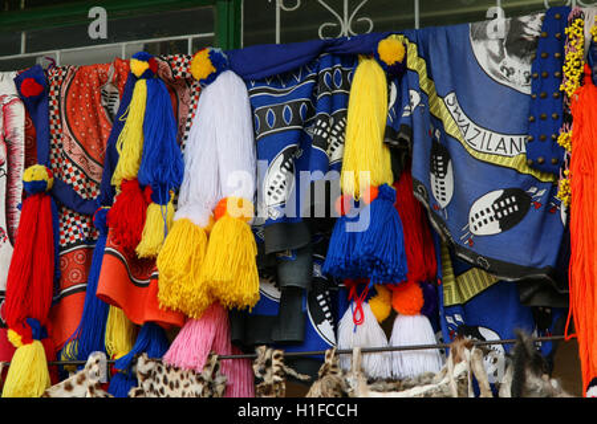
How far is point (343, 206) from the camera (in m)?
2.75
